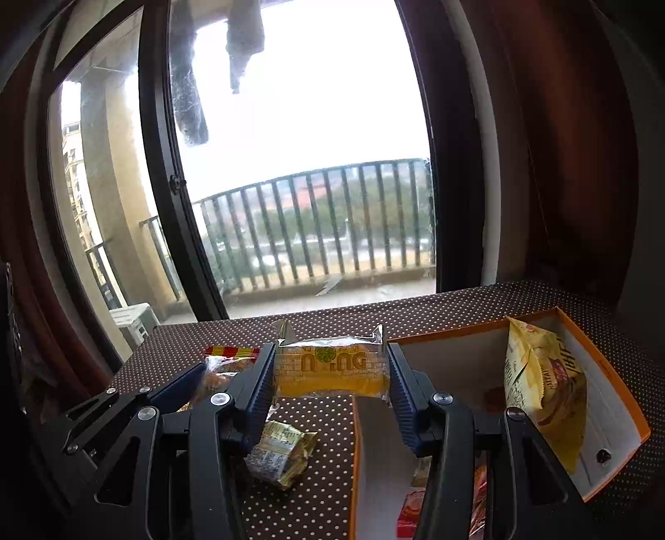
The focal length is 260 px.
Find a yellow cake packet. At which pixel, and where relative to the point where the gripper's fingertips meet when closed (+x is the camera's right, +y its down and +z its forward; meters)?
(331, 370), offset (-0.003, 0.000, -0.021)

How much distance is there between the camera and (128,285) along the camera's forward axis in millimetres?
2129

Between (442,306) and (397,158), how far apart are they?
39.9cm

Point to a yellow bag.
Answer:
[540, 386]

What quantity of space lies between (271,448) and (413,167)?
692mm

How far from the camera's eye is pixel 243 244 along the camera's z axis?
724mm

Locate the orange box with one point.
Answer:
(611,420)

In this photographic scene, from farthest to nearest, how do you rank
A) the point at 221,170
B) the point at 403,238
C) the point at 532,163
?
the point at 403,238, the point at 221,170, the point at 532,163

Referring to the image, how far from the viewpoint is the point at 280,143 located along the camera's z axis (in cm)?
59.1

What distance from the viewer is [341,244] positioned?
737mm

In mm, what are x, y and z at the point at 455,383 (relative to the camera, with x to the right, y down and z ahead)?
(152, 122, 285)

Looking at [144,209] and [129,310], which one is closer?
[129,310]

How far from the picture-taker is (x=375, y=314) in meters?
0.525

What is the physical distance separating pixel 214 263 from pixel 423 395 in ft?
2.559

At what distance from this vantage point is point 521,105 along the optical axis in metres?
0.350

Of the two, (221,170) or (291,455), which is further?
(221,170)

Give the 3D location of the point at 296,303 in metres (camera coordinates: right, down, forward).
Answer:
(-0.118, 0.053, 0.805)

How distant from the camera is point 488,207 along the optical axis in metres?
0.548

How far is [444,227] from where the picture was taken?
0.640 meters

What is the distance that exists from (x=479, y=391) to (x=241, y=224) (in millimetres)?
694

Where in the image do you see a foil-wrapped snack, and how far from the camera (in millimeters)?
(281, 453), 245 millimeters
